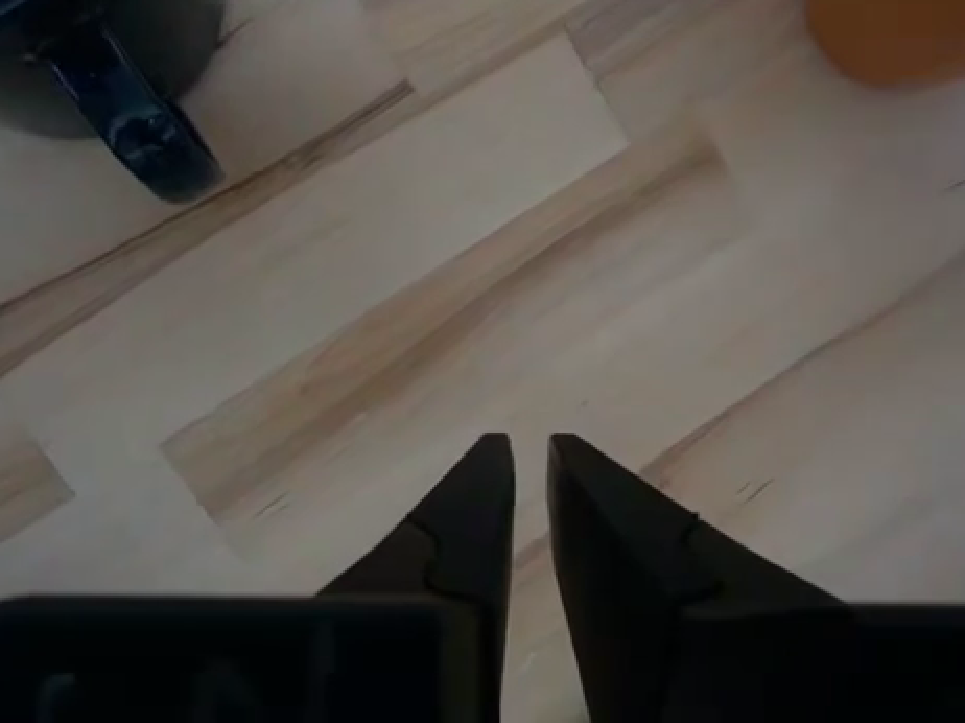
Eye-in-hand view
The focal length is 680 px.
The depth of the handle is 14.3 cm.
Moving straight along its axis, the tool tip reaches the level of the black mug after 4.9 cm.
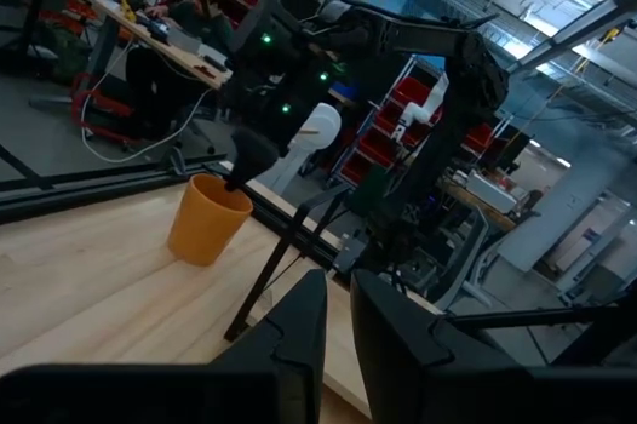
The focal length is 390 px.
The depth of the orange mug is 47.9 cm.
